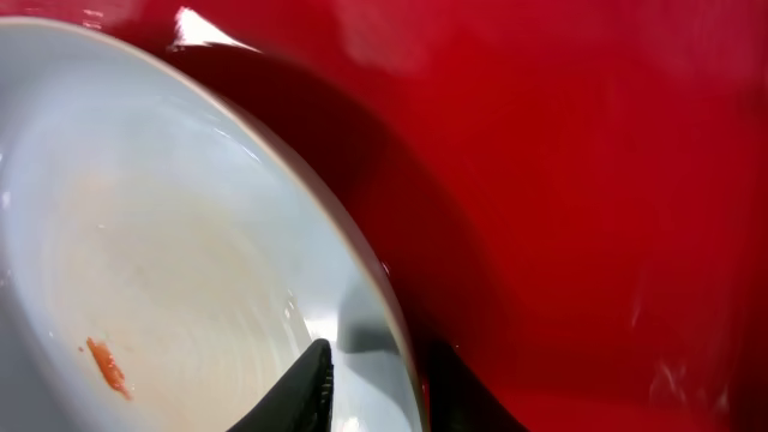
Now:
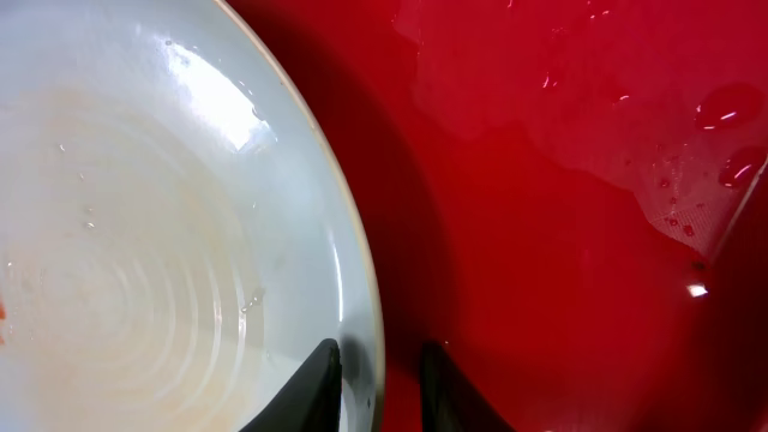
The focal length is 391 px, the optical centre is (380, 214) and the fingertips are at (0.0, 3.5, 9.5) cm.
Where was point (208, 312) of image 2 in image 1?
[256, 326]
